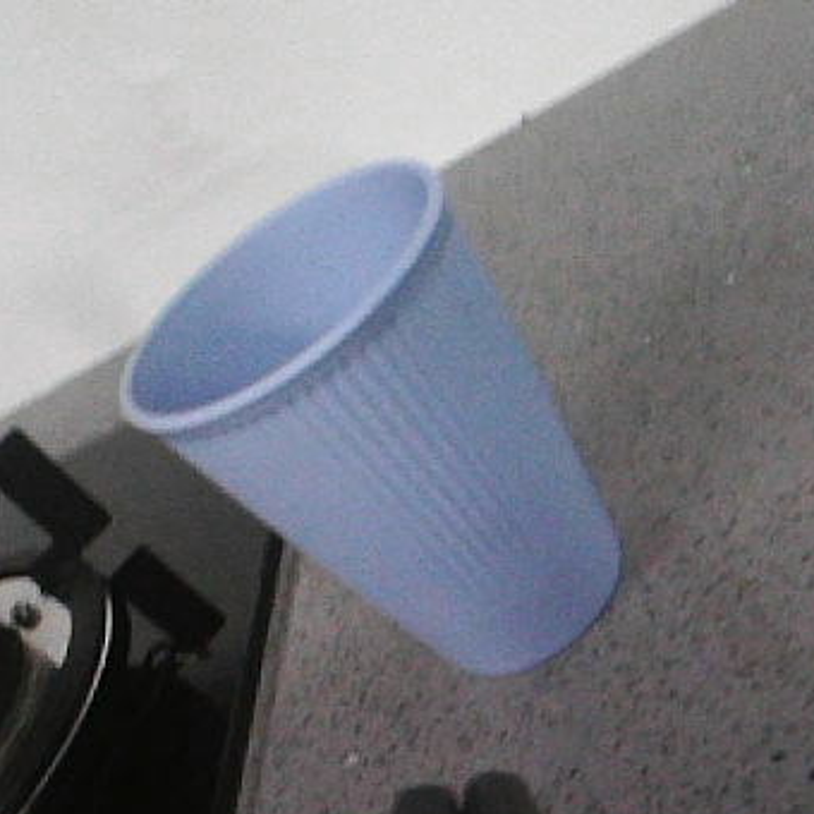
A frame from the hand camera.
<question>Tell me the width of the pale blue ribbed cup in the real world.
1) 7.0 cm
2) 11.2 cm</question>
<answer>1)</answer>
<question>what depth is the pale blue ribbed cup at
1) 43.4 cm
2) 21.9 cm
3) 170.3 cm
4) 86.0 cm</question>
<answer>2)</answer>
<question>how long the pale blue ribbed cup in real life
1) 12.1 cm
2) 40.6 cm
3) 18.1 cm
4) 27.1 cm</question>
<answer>1)</answer>
